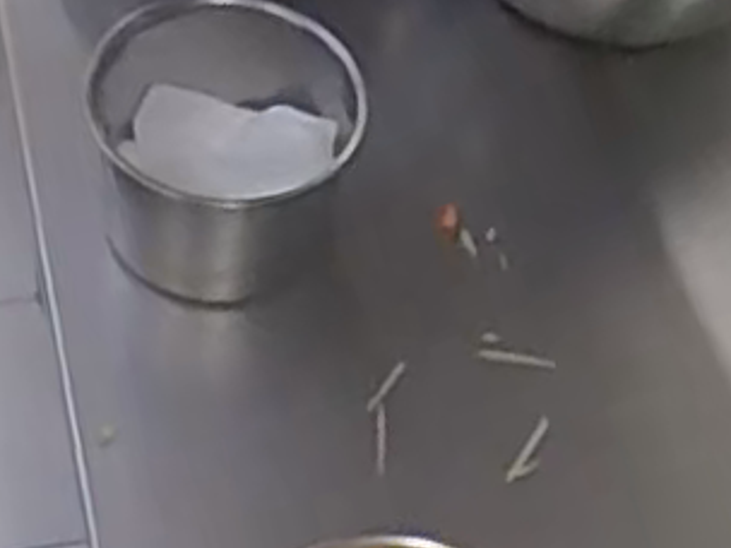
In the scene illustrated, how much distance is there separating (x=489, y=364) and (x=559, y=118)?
238 mm

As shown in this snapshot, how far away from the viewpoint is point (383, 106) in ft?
2.868

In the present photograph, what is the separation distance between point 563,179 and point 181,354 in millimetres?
295

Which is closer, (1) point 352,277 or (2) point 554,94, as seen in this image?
(1) point 352,277

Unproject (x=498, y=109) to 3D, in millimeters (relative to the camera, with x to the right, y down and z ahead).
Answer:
(76, -95, 870)

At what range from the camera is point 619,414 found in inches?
26.60

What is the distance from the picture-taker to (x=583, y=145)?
87.7 cm

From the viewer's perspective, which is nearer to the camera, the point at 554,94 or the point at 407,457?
the point at 407,457

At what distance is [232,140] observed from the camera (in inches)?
27.92

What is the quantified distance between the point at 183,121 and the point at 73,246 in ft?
0.264

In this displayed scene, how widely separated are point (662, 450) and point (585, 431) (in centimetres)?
3.4

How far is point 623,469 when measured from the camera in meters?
0.660

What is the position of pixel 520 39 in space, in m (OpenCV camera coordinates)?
(0.085, -0.131, 0.837)

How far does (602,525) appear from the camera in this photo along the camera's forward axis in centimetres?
64.2

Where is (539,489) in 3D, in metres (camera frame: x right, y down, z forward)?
(0.073, 0.091, 0.649)

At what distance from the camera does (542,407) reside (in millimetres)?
669

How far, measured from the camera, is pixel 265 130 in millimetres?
710

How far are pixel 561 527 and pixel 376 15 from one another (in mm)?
326

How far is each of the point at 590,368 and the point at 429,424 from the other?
0.082 meters

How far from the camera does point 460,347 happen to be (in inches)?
26.70
